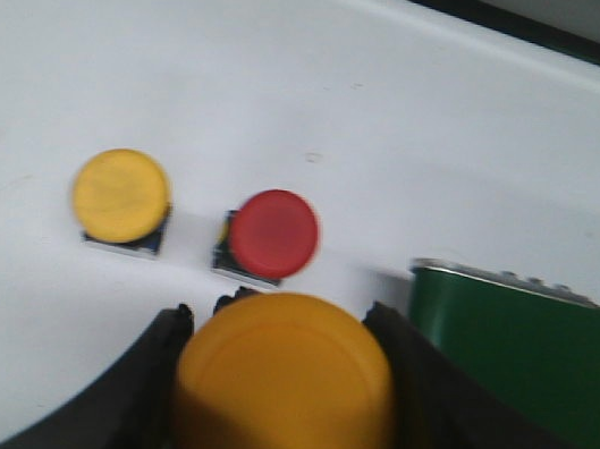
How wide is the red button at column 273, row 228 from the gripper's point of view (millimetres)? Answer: 38mm
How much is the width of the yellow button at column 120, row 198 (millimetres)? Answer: 36mm
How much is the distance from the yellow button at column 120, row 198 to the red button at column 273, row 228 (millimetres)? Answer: 62mm
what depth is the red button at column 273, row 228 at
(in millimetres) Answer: 227mm
